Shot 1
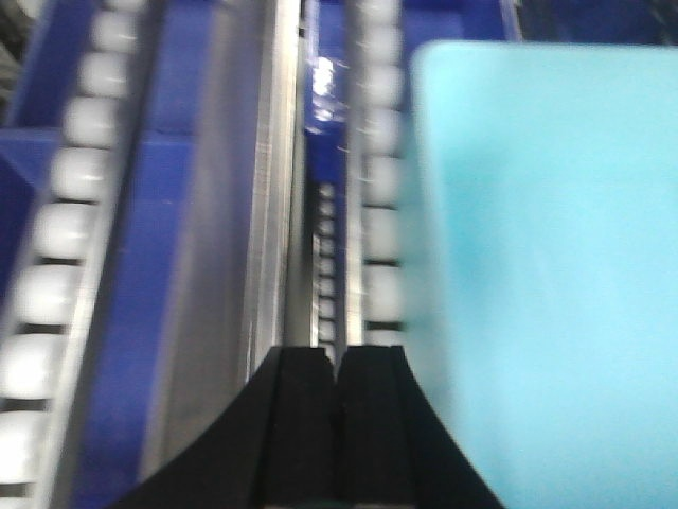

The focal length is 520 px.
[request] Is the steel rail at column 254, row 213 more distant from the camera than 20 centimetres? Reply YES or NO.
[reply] YES
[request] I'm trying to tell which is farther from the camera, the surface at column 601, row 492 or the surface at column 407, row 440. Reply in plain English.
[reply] Of the surface at column 601, row 492 and the surface at column 407, row 440, the one farther from the camera is the surface at column 601, row 492.
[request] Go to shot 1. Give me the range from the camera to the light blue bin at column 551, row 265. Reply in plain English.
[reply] The light blue bin at column 551, row 265 sits 28.0 centimetres from the camera.
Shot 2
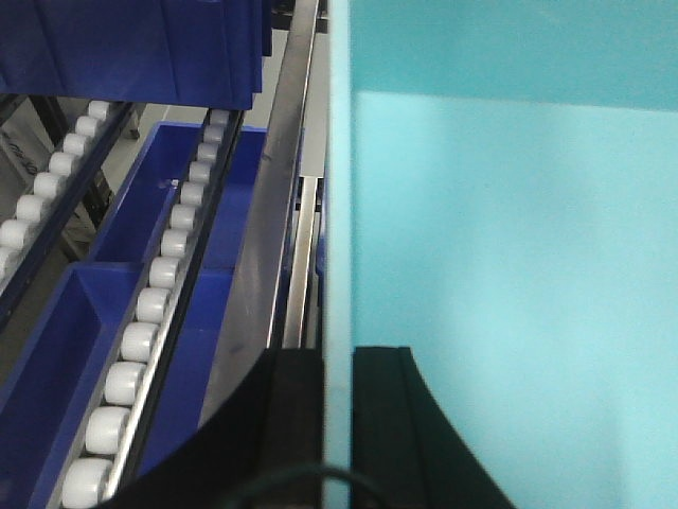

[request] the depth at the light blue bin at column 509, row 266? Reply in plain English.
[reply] The distance between the lens and the light blue bin at column 509, row 266 is 20.7 centimetres.
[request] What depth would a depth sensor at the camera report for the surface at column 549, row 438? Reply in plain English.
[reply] The z-distance from the camera to the surface at column 549, row 438 is 19.1 centimetres.
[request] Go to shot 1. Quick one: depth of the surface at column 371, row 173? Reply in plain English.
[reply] Relative to the camera, the surface at column 371, row 173 sits at a depth of 29.9 centimetres.
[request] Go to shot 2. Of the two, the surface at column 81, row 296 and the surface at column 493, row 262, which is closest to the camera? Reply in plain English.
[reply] Looking at the surface at column 81, row 296 and the surface at column 493, row 262, the camera sits closer to the surface at column 493, row 262.
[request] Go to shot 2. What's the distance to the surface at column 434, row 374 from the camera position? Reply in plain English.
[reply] The distance from the camera to the surface at column 434, row 374 is 19.9 centimetres.
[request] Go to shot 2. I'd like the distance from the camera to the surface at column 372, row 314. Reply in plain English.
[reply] From where the picture was taken, the surface at column 372, row 314 is about 20.8 centimetres away.
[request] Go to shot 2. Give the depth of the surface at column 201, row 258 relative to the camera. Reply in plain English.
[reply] The surface at column 201, row 258 has a depth from the camera of 50.2 centimetres.
